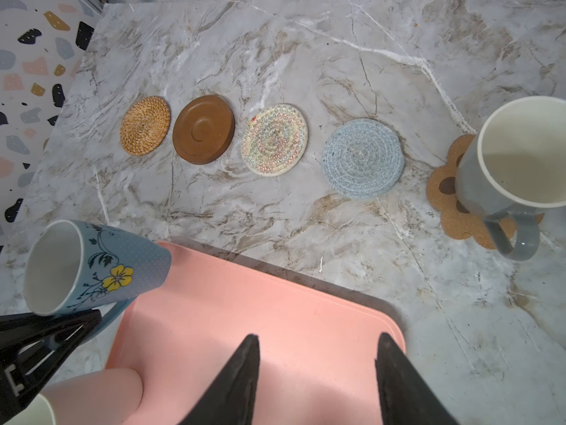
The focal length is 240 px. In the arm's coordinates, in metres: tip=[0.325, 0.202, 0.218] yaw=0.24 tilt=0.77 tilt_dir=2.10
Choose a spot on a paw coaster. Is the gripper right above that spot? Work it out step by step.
Paw coaster: pixel (442, 184)
Spot straight below the gripper: (360, 300)
Offset right in the picture ≈ 0.103 m
Offset up in the picture ≈ 0.124 m
Picture right, in the arm's axes = (cos(yaw), sin(yaw)) = (cos(0.24), sin(0.24)) = (0.971, 0.238)
Picture up, in the arm's axes = (-sin(yaw), cos(yaw)) = (-0.238, 0.971)
Move = offset right * picture right + offset up * picture up = 0.103 * (0.971, 0.238) + 0.124 * (-0.238, 0.971) = (0.071, 0.145) m
New position = tip + move = (0.325, 0.202) + (0.071, 0.145) = (0.396, 0.347) m
Distance to move = sqrt(0.071^2 + 0.145^2) = 0.161 m
Lined up (within 0.02 m)? 0.161 >= 0.02, so no
